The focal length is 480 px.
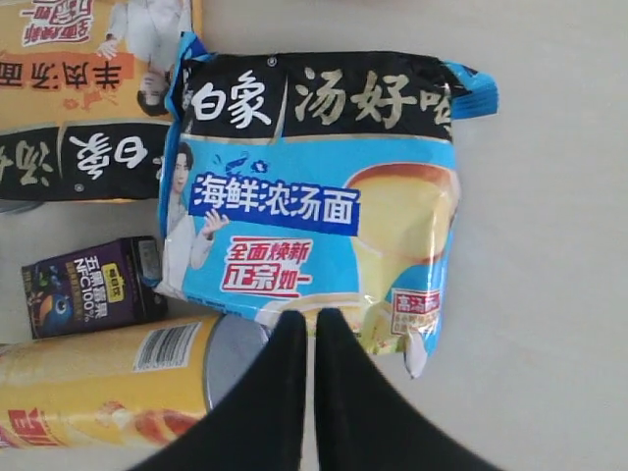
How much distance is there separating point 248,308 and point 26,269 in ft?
0.607

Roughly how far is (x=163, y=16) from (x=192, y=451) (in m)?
0.265

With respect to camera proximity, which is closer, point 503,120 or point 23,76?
point 503,120

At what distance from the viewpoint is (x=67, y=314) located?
30.6cm

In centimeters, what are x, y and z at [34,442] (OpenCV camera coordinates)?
(-15.4, 12.6, 27.1)

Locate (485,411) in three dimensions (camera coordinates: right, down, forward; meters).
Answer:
(0.082, 0.093, 0.232)

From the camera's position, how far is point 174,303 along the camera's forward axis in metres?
0.307

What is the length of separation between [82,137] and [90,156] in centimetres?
1.1

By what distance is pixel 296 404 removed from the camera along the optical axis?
0.078 metres

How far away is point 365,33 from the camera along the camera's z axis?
10.20 inches

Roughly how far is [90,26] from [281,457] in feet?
0.899

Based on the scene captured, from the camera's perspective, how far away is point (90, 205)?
0.342 metres

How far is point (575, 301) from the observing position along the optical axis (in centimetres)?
21.5

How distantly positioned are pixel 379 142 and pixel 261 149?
5.6cm

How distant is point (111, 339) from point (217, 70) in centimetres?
15.7

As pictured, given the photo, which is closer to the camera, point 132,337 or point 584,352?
point 584,352

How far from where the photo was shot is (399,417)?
7.3cm

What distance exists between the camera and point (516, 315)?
226 millimetres

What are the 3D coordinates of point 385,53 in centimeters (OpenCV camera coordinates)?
(3.3, -7.4, 22.2)

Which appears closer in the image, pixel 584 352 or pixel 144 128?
pixel 584 352

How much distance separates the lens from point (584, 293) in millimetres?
214
